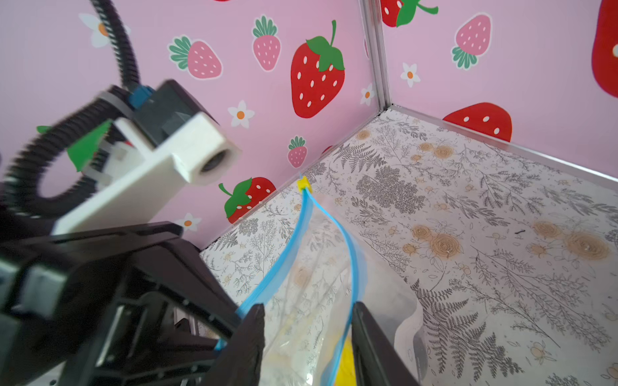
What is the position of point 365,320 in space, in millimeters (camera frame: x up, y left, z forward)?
(-43, -21, 83)

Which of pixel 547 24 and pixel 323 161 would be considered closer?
pixel 547 24

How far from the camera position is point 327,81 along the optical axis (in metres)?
0.616

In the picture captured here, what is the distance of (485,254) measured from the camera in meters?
0.357

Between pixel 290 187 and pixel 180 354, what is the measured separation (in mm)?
519

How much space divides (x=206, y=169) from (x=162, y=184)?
0.024 m

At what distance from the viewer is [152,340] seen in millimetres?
127

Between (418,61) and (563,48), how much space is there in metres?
0.266

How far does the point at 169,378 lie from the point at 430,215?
17.30 inches

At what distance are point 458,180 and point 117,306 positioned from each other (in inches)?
20.78

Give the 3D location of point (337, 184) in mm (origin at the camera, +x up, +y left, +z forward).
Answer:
(22, -72, 572)

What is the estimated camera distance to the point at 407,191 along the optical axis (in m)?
0.481

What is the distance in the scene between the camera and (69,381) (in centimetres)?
10.3

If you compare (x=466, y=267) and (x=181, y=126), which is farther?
(x=466, y=267)

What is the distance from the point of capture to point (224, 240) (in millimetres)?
603

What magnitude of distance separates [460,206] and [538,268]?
131 mm

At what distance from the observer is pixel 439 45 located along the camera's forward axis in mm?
489

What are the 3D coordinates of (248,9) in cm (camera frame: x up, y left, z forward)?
(35.8, 12.6, 45.6)

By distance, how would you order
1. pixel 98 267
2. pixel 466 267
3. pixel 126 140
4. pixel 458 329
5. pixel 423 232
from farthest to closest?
pixel 423 232 > pixel 466 267 > pixel 458 329 > pixel 126 140 > pixel 98 267

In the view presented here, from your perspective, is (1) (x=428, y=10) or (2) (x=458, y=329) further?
(1) (x=428, y=10)

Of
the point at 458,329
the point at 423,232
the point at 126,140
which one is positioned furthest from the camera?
the point at 423,232

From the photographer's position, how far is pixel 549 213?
1.173 feet

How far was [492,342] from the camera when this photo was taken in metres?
0.294
